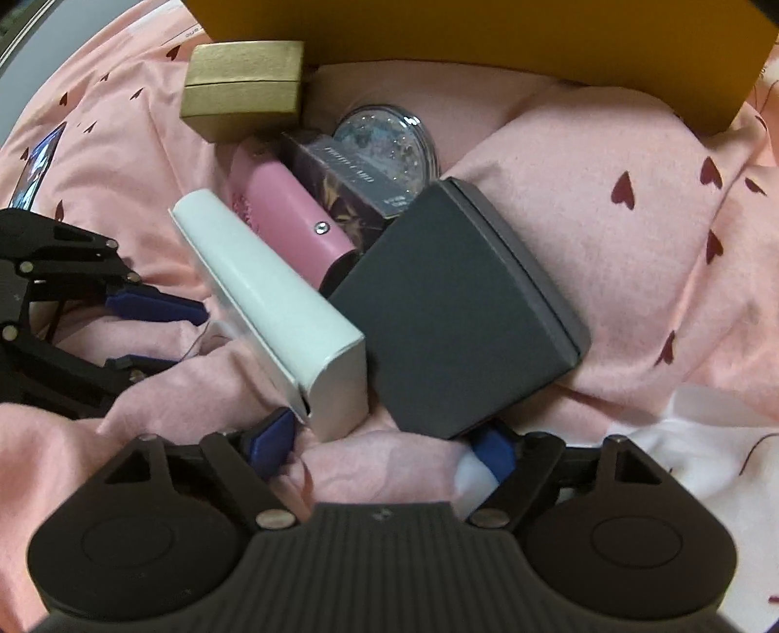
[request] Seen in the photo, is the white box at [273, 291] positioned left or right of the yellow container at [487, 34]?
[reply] Left
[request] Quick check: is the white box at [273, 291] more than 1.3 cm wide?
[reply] Yep
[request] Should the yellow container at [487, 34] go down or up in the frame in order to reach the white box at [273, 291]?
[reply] Down
